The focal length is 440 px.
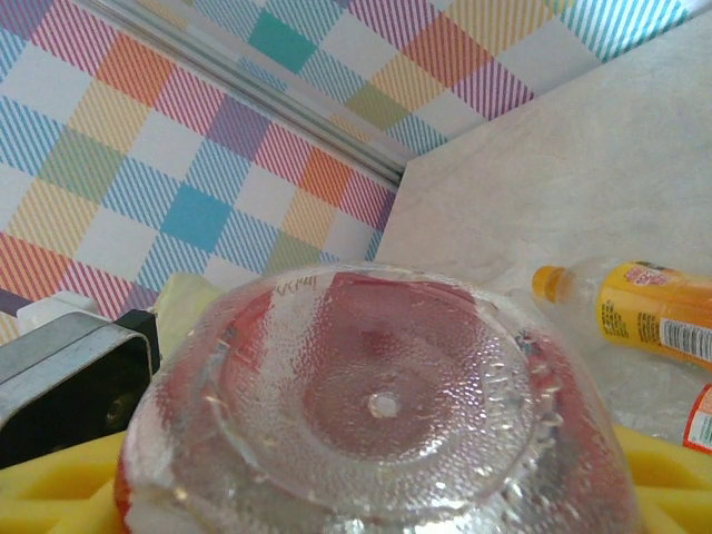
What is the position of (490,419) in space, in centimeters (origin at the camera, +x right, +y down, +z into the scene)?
(2.1, 2.3, 6.6)

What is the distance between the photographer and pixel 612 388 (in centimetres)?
32.7

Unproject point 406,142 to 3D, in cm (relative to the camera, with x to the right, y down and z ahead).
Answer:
(9.9, -22.2, 77.3)

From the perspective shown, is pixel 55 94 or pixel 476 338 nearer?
pixel 476 338

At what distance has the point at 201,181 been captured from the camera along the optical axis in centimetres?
70.9

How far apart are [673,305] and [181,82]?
72.3cm

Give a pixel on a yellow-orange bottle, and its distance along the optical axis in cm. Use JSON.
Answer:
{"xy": [651, 312], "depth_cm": 27.0}

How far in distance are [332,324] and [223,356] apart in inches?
0.78

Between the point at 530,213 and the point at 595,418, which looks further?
the point at 530,213

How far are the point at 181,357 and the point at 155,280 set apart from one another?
0.653 m

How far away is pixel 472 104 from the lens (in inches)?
24.53

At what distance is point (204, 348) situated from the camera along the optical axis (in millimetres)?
72

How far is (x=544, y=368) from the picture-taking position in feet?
0.237

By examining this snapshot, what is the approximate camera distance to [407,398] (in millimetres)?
70

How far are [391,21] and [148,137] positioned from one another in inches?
15.85

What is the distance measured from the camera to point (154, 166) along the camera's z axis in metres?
0.677

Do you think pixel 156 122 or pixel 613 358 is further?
pixel 156 122

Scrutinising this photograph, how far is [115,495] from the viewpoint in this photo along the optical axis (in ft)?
0.199
